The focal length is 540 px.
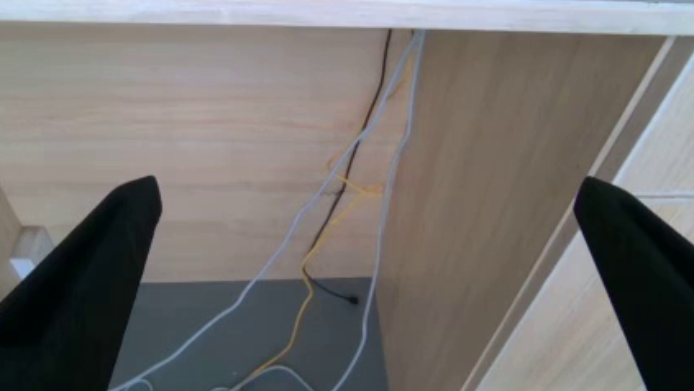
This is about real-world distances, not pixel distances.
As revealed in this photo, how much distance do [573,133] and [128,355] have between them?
1.012 metres

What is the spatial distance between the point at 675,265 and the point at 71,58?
89.2cm

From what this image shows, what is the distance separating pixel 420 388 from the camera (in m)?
0.856

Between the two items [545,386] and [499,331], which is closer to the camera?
[499,331]

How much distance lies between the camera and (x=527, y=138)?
0.493m

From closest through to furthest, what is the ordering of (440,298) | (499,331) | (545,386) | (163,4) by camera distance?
(163,4) → (499,331) → (545,386) → (440,298)

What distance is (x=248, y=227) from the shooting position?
1111mm

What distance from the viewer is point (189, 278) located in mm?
1219

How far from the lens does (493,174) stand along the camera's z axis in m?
0.571

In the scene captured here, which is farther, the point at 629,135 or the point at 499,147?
the point at 499,147

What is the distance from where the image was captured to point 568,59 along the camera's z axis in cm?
43.1

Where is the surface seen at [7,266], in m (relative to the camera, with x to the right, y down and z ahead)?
(-0.628, 0.133, 0.990)

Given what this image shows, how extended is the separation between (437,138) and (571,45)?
0.343 m

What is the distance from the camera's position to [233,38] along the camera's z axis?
82.9 cm

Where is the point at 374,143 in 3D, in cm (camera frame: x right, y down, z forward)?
(5.0, -8.9, 96.7)

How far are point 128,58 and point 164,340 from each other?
23.58 inches

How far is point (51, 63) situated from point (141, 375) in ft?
2.041

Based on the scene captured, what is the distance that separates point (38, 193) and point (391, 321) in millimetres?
711

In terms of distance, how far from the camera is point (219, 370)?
1.098 m

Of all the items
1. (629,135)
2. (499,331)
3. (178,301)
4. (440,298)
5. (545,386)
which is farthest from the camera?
(178,301)

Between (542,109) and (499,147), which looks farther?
(499,147)

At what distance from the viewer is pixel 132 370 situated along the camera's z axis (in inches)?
42.81

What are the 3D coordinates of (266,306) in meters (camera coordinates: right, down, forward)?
(-0.175, 0.246, 1.193)
